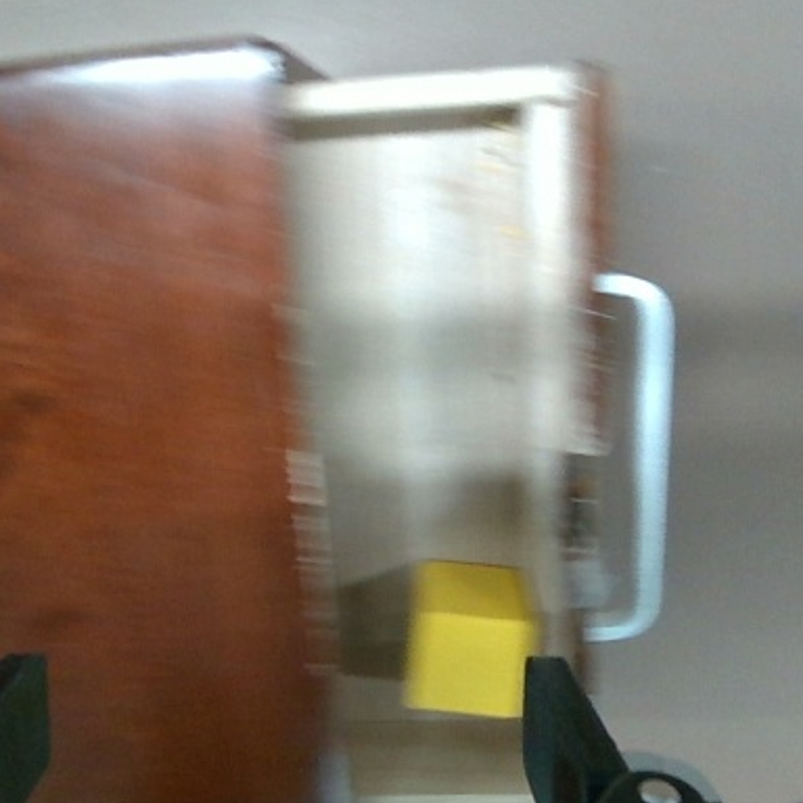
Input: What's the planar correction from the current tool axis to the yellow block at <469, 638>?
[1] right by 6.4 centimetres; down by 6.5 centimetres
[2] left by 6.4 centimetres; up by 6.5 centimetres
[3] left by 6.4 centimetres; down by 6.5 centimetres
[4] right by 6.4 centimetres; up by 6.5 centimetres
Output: 1
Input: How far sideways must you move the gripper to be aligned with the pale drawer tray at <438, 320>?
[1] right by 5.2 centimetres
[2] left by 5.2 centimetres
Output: 1
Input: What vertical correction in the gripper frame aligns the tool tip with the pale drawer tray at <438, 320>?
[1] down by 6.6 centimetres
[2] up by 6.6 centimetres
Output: 2
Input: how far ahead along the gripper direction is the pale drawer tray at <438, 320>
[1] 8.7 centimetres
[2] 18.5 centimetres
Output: 2
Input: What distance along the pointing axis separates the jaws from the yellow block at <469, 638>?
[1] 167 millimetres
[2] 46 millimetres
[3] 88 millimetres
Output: 1
